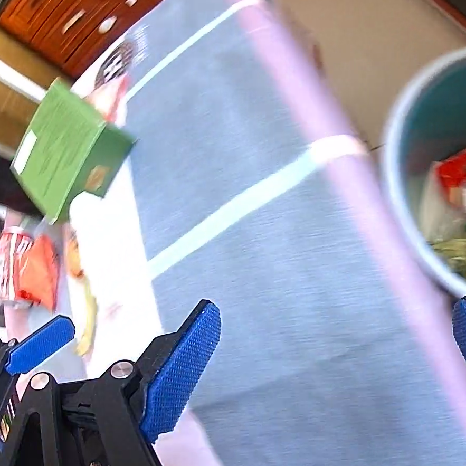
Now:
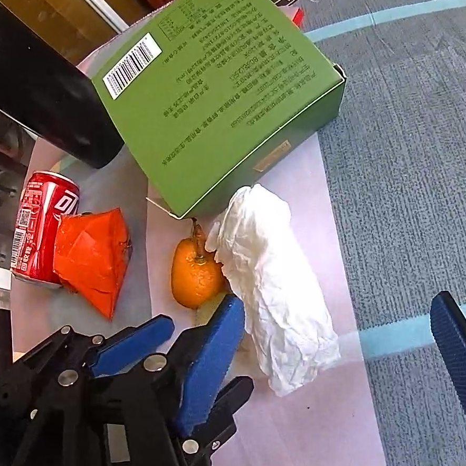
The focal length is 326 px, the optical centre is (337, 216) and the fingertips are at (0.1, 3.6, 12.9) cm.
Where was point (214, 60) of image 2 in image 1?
[53, 138]
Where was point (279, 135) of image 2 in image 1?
[85, 166]
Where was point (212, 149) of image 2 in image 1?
[58, 184]
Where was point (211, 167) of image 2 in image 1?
[60, 194]
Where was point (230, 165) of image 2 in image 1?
[66, 189]
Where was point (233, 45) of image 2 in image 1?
[59, 127]
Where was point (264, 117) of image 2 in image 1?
[74, 160]
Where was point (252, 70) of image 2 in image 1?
[67, 137]
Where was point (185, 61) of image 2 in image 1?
[43, 142]
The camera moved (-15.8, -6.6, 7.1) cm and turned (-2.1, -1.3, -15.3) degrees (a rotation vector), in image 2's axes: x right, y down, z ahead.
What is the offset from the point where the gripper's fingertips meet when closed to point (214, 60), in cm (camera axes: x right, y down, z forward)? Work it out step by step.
Match in image 1: (53, 138)
Lens distortion: too large to triangulate
Estimated depth ≈ 12.4 cm
Right of the camera ≈ -5.4 cm
Down from the camera ≈ -6.8 cm
From the fingertips = (right, down, depth) - fingertips = (-5.4, -6.8, 12.4) - (0.1, 3.6, 12.9) = (-5.5, -10.4, -0.5) cm
Between the fingers? no
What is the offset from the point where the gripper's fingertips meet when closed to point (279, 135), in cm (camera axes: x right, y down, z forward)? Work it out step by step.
Match in image 1: (85, 166)
Lens distortion: too large to triangulate
Estimated depth ≈ 13.9 cm
Right of the camera = (x - centre x) × depth / focal length = (279 - 337) × 13.9 / 326 = -2.5 cm
Down from the camera = (y - centre y) × depth / focal length = (135 - 216) × 13.9 / 326 = -3.5 cm
From the fingertips = (right, down, depth) - fingertips = (-2.5, -3.5, 13.9) - (0.1, 3.6, 12.9) = (-2.6, -7.1, 1.0) cm
Between the fingers? no
